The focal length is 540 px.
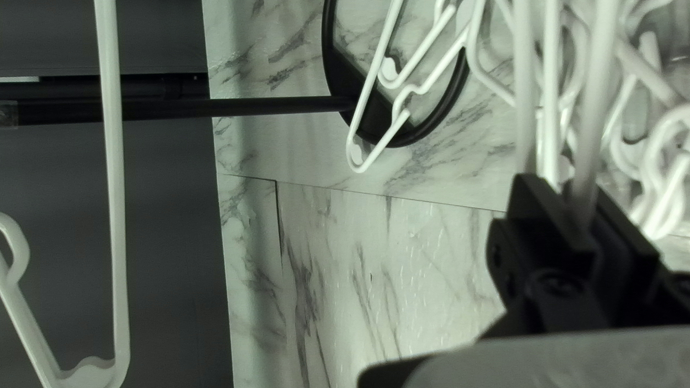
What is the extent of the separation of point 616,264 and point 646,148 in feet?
0.433

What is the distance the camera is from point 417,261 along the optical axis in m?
0.398

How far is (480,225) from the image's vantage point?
1.136ft

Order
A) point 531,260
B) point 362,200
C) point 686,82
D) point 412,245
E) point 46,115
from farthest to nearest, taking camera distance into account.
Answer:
1. point 362,200
2. point 412,245
3. point 46,115
4. point 686,82
5. point 531,260

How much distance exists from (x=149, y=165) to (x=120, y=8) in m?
0.202

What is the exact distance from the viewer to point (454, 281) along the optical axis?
0.371m

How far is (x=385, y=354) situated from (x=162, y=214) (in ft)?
1.452

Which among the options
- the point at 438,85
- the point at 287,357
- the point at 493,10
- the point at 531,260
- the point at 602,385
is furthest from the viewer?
the point at 287,357

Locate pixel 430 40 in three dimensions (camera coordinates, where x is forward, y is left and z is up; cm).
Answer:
(35.0, -5.2, 9.4)

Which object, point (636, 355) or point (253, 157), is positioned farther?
point (253, 157)

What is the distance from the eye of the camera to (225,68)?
62.6 cm

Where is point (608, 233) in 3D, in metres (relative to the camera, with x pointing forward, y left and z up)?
(0.128, -0.060, -0.009)

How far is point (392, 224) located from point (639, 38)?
0.214 metres

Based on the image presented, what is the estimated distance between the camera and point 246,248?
2.090 ft

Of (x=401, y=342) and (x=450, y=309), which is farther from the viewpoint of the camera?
(x=401, y=342)

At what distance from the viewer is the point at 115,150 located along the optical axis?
0.297 metres

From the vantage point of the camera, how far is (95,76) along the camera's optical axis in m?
0.695

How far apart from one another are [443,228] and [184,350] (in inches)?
21.43

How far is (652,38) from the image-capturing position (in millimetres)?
237

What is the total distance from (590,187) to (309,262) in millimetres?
401

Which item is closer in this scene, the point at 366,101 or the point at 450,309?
the point at 450,309

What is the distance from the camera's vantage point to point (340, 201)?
0.471 meters

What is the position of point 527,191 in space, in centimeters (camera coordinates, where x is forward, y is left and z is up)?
(15.2, -4.9, 0.1)
